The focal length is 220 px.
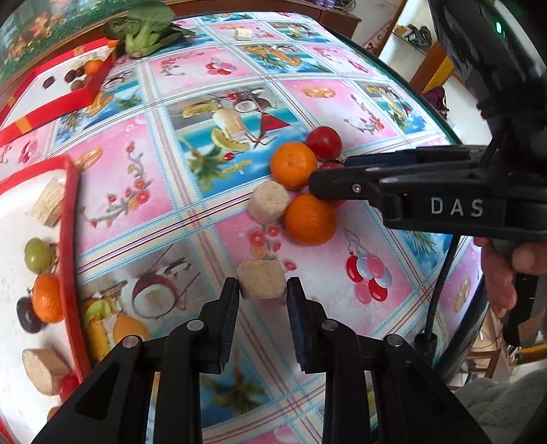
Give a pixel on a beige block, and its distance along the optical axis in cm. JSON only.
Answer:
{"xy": [260, 275], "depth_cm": 11.1}

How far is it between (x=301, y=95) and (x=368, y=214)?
16.6 cm

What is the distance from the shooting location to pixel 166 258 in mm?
133

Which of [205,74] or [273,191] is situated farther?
[205,74]

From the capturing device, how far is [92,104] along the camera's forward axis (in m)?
0.18

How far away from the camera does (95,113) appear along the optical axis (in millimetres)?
171

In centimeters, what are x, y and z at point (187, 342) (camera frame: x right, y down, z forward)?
(-2.8, 4.0, 6.0)

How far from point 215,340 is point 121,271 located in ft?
0.34

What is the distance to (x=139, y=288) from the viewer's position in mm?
121

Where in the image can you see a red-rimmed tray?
(68, 243)

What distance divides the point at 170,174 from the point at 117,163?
57mm

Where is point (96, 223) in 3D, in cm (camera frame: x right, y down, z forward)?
(-13.8, 0.1, 13.0)

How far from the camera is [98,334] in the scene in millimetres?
99

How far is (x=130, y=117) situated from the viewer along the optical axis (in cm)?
17.6

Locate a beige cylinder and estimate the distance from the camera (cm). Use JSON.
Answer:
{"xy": [269, 206], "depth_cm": 13.5}

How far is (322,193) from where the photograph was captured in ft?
0.43

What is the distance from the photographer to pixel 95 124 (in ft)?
0.54

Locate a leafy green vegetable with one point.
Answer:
(145, 30)

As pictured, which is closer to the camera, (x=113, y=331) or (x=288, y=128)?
(x=113, y=331)

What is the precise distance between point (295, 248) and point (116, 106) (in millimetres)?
252

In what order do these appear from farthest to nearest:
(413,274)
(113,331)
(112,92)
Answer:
1. (112,92)
2. (413,274)
3. (113,331)
